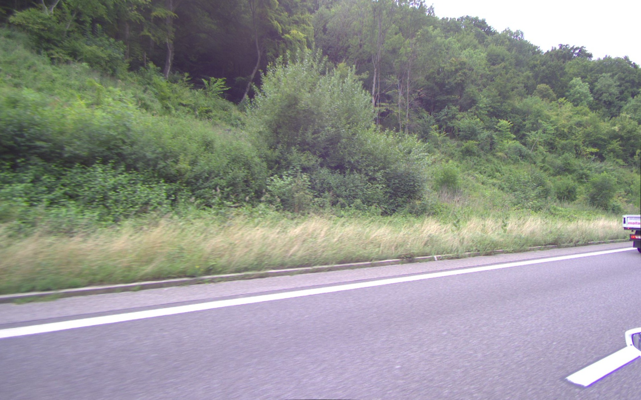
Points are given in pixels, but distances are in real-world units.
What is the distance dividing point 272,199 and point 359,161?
5859mm

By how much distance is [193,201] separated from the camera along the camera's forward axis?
33.1 feet

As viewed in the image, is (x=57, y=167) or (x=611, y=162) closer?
(x=57, y=167)

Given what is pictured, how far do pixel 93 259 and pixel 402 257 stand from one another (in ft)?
22.1

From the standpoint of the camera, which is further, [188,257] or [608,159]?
[608,159]

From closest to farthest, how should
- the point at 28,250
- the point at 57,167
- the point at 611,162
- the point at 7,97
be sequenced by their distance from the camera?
1. the point at 28,250
2. the point at 57,167
3. the point at 7,97
4. the point at 611,162

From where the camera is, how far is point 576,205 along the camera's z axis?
24.9 meters

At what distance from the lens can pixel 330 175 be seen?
13896 millimetres

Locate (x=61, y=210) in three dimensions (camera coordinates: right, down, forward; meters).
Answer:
(-5.62, 0.17, 7.08)

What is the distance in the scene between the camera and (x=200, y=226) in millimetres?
7626

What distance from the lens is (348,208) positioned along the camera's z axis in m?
12.7

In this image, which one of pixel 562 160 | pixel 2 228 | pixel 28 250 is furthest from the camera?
pixel 562 160

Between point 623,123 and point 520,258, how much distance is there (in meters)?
87.9

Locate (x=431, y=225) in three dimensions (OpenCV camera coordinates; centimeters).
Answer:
(377, 79, 1145)

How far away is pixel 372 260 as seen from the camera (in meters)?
8.08

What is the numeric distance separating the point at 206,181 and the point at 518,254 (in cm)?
1000

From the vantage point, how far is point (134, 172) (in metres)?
9.54

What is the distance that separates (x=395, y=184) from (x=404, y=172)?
672mm

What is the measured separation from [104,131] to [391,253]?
342 inches

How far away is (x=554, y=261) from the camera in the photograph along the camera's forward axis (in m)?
8.89

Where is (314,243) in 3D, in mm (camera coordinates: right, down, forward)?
(-197, 951, 7848)

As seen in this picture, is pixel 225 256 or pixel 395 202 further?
pixel 395 202

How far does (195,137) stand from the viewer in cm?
1172
